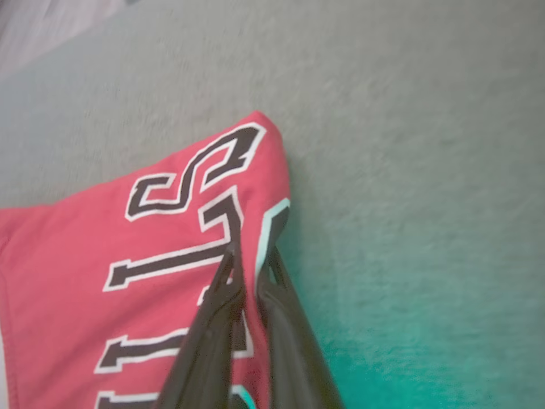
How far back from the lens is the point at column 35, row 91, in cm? 25.2 centimeters, roughly.
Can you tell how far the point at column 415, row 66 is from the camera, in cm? I'd estimate 12.5 centimeters.
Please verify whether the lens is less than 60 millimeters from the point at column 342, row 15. no
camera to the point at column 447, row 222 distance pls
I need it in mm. 101 millimeters from the camera.
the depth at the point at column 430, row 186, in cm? The point at column 430, row 186 sits about 10.6 centimeters away.
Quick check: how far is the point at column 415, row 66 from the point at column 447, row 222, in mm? approx 68 millimeters
